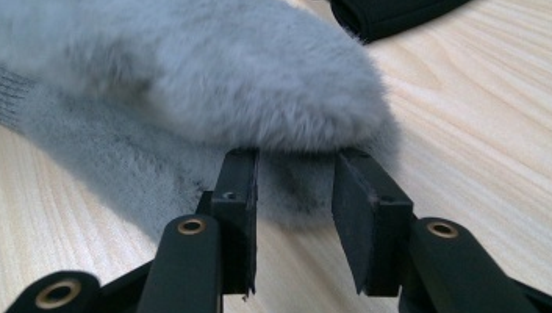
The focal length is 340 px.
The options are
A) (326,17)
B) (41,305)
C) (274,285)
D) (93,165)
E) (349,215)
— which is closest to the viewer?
(41,305)

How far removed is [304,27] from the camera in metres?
0.11

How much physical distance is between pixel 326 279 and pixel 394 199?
0.07 m

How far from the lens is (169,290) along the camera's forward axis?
0.167ft

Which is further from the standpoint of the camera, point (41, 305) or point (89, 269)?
point (89, 269)

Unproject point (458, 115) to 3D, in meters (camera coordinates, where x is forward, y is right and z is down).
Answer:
(0.162, 0.086, -0.020)

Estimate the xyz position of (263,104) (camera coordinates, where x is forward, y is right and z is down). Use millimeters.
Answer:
(92, -3, -14)

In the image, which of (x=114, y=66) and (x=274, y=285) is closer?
(x=114, y=66)

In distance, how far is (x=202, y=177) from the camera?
0.501 feet

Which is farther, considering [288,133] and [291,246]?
[291,246]

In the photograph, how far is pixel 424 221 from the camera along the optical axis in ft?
0.23

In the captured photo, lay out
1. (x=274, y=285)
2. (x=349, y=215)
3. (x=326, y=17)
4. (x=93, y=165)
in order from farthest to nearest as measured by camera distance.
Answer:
(x=326, y=17), (x=93, y=165), (x=274, y=285), (x=349, y=215)

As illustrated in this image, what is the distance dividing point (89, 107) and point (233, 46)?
125mm

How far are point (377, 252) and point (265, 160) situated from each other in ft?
0.21

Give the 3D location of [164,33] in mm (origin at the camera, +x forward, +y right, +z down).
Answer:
(97, -33, -36)

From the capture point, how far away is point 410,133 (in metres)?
0.16

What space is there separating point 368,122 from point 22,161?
19.0cm

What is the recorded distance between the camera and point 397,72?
0.18m

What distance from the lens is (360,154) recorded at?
0.09 meters

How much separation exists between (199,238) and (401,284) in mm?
43

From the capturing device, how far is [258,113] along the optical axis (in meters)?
0.09

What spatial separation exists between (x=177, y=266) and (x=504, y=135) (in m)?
0.15

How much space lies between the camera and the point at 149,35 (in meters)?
0.10
